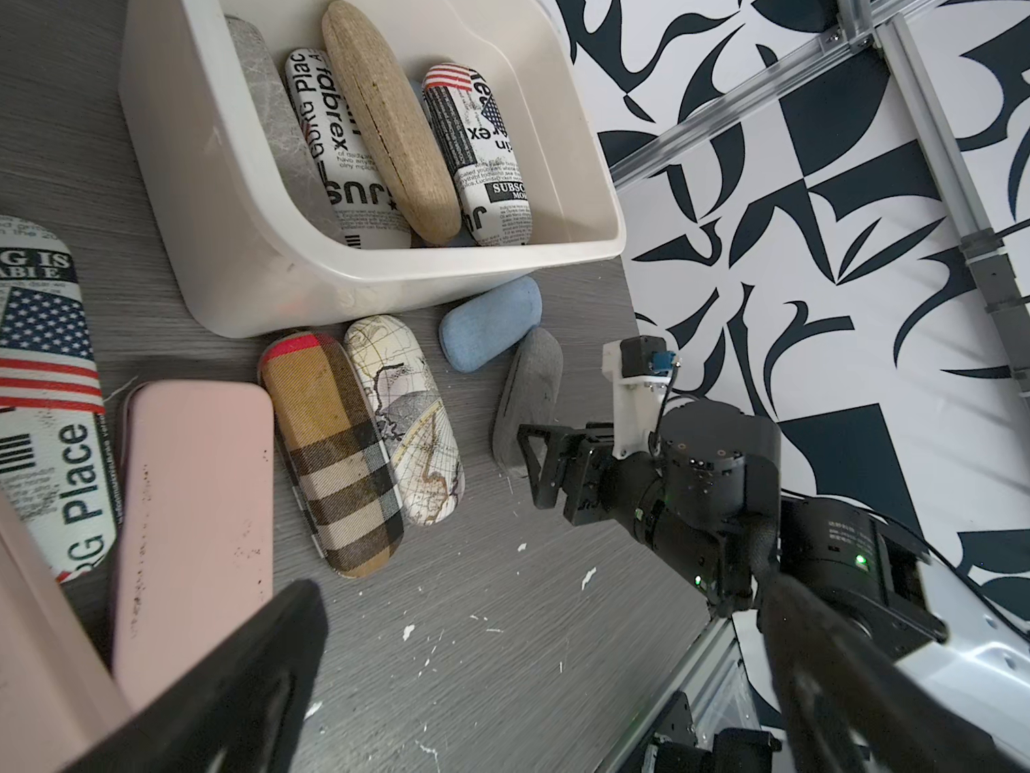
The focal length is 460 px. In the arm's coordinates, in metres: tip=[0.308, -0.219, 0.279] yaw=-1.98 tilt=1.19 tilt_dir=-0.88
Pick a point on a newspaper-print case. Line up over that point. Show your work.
Newspaper-print case: pixel (13, 366)
Where the gripper would land: (191, 615)
Offset right in the image ≈ -0.099 m
Offset up in the image ≈ 0.089 m
Image right, in the arm's axes = (cos(yaw), sin(yaw)) = (cos(-1.98), sin(-1.98)) = (-0.398, -0.917)
Image up, in the arm's axes = (-sin(yaw), cos(yaw)) = (0.917, -0.398)
Move = offset right × image right + offset up × image up = -0.099 × (-0.398, -0.917) + 0.089 × (0.917, -0.398) = (0.121, 0.055) m
New position = tip + move = (0.308, -0.219) + (0.121, 0.055) = (0.429, -0.164) m
Distance to move = √(0.121² + 0.055²) = 0.133 m
Lined up before moving (within 0.02 m)? 0.133 ≥ 0.02, so no
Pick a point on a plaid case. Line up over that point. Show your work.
Plaid case: pixel (336, 459)
Where the gripper would land: (191, 615)
Offset right in the image ≈ 0.052 m
Offset up in the image ≈ 0.083 m
Image right, in the arm's axes = (cos(yaw), sin(yaw)) = (cos(-1.98), sin(-1.98)) = (-0.398, -0.917)
Image up, in the arm's axes = (-sin(yaw), cos(yaw)) = (0.917, -0.398)
Move = offset right × image right + offset up × image up = 0.052 × (-0.398, -0.917) + 0.083 × (0.917, -0.398) = (0.055, -0.081) m
New position = tip + move = (0.308, -0.219) + (0.055, -0.081) = (0.363, -0.300) m
Distance to move = √(0.055² + (-0.081)²) = 0.098 m
Lined up before moving (within 0.02 m)? 0.098 ≥ 0.02, so no
